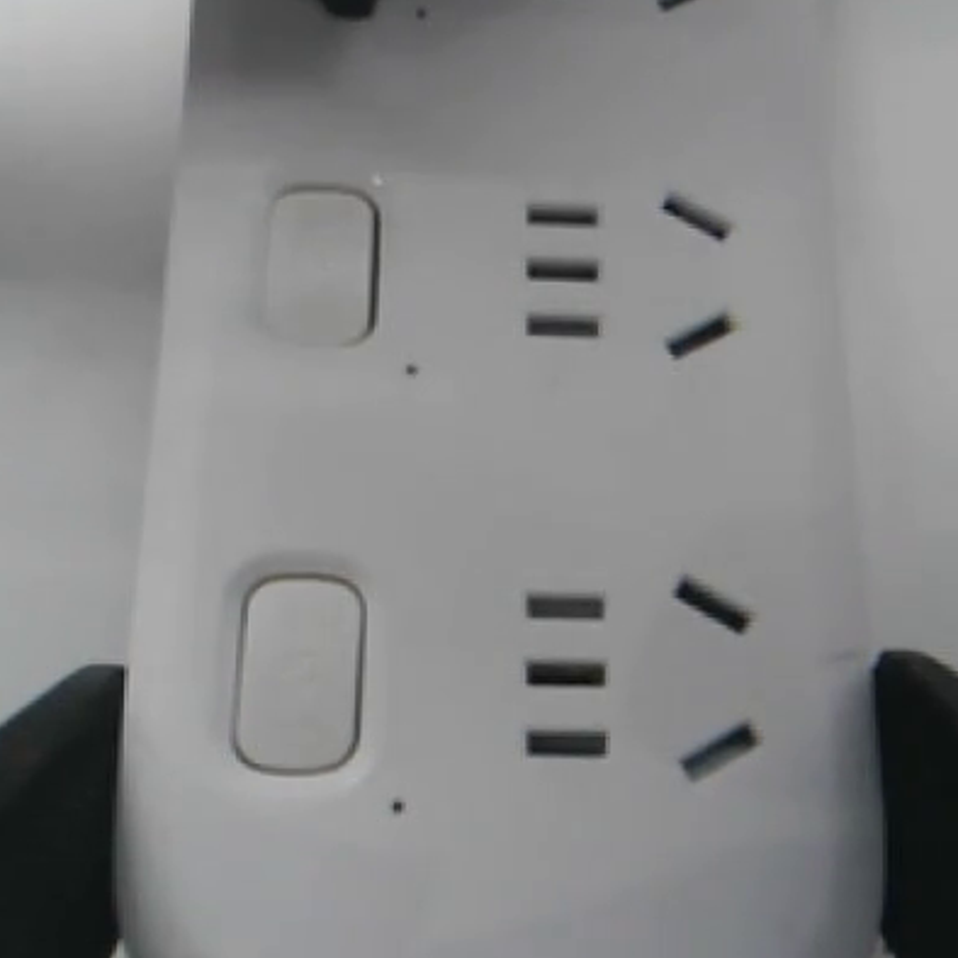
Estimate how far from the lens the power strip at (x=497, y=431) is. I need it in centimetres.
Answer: Looks like 11.4 centimetres.
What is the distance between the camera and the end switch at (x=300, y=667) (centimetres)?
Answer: Close to 10.7 centimetres.
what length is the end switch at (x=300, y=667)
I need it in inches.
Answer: It measures roughly 0.7 inches.
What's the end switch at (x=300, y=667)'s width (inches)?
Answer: 0.4 inches or so.
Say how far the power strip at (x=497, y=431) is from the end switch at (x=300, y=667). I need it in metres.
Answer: I'd say 0.029 metres.
